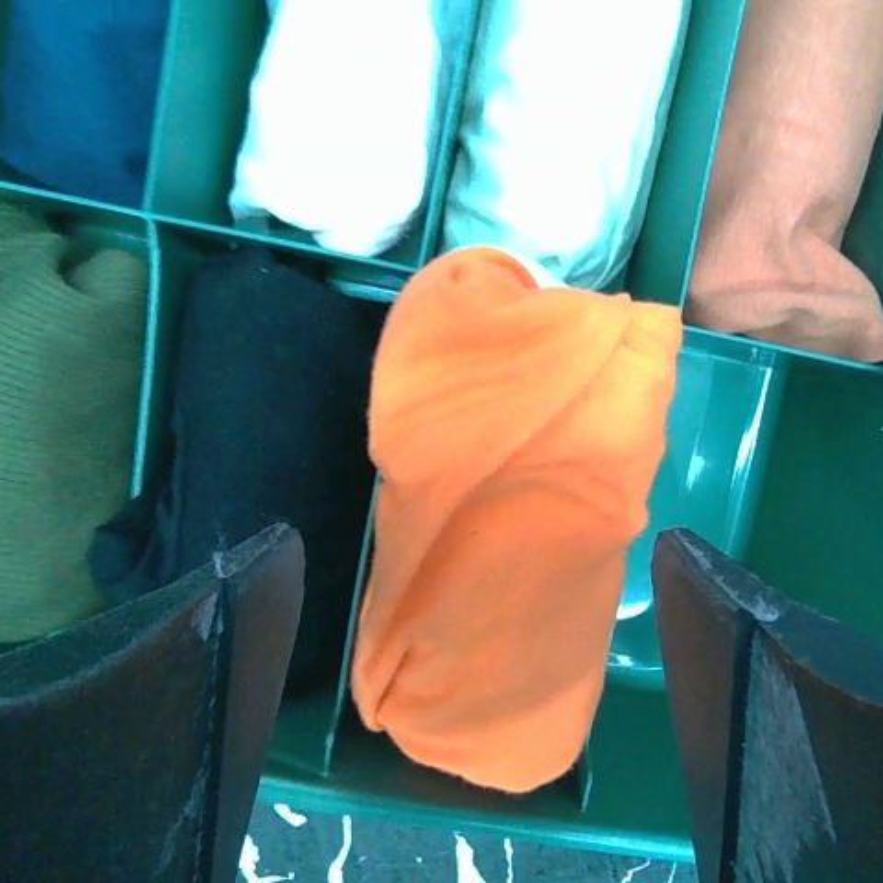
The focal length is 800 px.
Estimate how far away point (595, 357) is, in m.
0.154
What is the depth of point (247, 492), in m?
0.184
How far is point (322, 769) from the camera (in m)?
0.176
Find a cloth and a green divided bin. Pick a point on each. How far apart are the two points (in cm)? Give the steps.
Cloth: pixel (523, 368), depth: about 15.6 cm
Green divided bin: pixel (815, 440), depth: about 22.4 cm
Offset in the image plane: about 8.4 cm
Depth offset = 22.4 - 15.6 = 6.8 cm
Distance = sqrt(offset in the image plane^2 + depth offset^2) = sqrt(8.4^2 + 6.8^2) = 10.8 cm
